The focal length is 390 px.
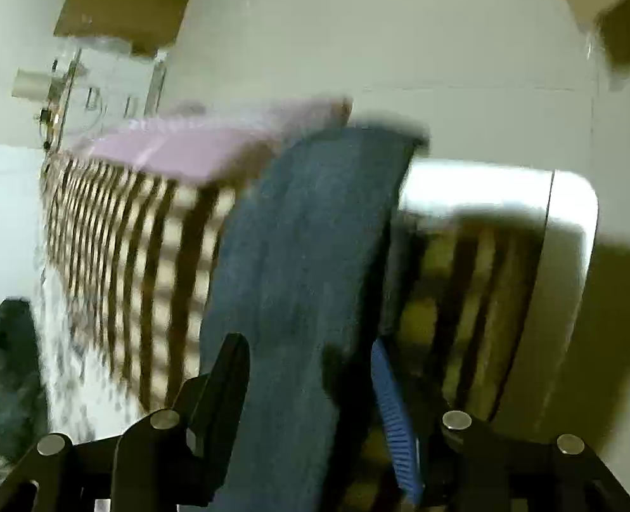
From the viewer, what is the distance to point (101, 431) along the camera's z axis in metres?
0.37

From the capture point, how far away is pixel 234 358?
0.344 feet

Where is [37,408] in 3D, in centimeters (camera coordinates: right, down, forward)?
(-127.4, 71.9, 134.5)

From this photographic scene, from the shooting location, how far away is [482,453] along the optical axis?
66 mm

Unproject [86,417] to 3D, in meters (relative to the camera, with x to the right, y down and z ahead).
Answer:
(-0.311, 0.226, 0.430)

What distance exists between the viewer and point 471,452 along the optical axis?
67mm

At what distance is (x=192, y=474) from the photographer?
67 mm

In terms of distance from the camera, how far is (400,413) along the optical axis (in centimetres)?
8.6

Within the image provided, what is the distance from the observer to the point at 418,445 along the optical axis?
0.239 feet

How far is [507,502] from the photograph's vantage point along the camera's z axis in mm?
53

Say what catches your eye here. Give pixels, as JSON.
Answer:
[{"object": "pants", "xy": [305, 258]}, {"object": "brown-and-white checked cover", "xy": [134, 271]}]
